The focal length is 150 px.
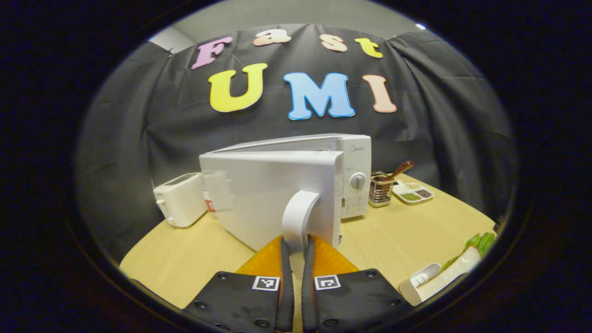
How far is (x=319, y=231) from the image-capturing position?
0.138 meters

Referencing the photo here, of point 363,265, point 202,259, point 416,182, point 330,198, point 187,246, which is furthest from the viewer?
point 416,182

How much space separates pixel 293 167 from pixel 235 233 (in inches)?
11.62

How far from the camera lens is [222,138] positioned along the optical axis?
0.674m

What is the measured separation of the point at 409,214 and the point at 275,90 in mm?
834

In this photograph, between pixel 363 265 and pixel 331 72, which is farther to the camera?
pixel 331 72

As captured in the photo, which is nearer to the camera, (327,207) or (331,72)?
(327,207)

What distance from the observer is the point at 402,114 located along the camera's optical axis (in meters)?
0.693

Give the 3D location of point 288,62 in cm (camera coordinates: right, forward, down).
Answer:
(-3.8, 62.8, -68.1)

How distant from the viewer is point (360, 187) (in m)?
0.350

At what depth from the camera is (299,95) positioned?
0.667 metres

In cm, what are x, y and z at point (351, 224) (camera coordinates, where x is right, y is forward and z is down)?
(16.5, 38.5, 18.5)

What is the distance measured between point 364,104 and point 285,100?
1.433ft

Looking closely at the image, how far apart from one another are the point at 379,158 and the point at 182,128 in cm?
112.5

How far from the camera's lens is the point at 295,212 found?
0.116 meters

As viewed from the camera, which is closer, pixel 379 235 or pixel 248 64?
pixel 379 235

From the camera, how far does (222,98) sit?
2.053 feet

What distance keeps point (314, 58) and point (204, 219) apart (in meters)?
1.076

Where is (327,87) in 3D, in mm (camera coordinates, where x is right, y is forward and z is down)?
(169, 667, -494)

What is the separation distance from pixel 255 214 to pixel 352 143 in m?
0.265

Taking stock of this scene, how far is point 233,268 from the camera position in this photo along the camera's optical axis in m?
0.242

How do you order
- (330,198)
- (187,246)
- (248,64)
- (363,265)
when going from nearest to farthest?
(330,198), (363,265), (187,246), (248,64)

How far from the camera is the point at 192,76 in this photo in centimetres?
57.6
